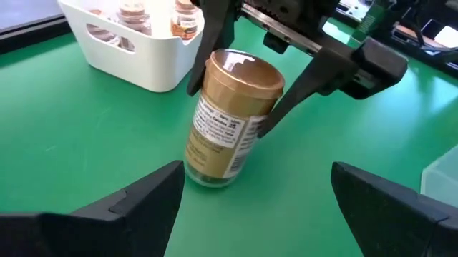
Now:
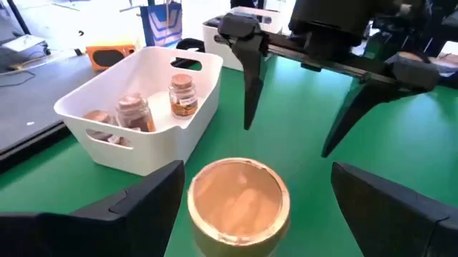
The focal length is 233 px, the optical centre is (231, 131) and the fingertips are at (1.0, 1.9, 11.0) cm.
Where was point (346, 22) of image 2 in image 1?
out of view
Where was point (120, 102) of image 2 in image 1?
[122, 7]
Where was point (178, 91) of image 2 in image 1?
[181, 10]
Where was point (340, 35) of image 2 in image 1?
out of view
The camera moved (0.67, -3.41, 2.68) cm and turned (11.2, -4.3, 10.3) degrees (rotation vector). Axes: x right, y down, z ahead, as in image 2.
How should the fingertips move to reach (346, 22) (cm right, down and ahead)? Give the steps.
Match in image 1: out of view, so can't triangulate
Depth by eye ~ 15.2 cm
Right of the camera = (x - centre x) * depth / focal length = (346 - 231) * 15.2 / 233 = 7.5 cm
Down from the camera = (y - centre y) * depth / focal length = (22 - 131) * 15.2 / 233 = -7.1 cm
From the fingertips = (right, down, depth) - fingertips = (7.5, -7.1, 15.2) - (1.0, 1.9, 11.0) = (6.5, -9.0, 4.2) cm
Would the fingertips close on that exact spot? no
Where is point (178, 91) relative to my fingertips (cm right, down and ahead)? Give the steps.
Match in image 1: (181, 10)
Lens distortion: small
Corrected for the turn = (181, 10) rotated by (-11.2, 4.3, -10.3) degrees = (187, 72)
Disparity in y = 72 - 91 = -19 px
Pixels from centre = 72 - 131 = -59 px
Depth = (focal length * move down - pixels from centre * move ahead) / disparity = (233 * (-3.41) - (-59) * 2.68) / (-19) = (-794.53 - (-158.12)) / (-19) = -636.41 / (-19) = 33.5 cm
Right of the camera = (x - centre x) * depth / focal length = (178 - 231) * 33.5 / 233 = -7.6 cm
Down from the camera = (y - centre y) * depth / focal length = (91 - 131) * 33.5 / 233 = -5.8 cm
From the fingertips = (right, down, depth) - fingertips = (-7.6, -5.8, 33.5) - (1.0, 1.9, 11.0) = (-8.6, -7.7, 22.5) cm
Would the fingertips close on that exact spot? no
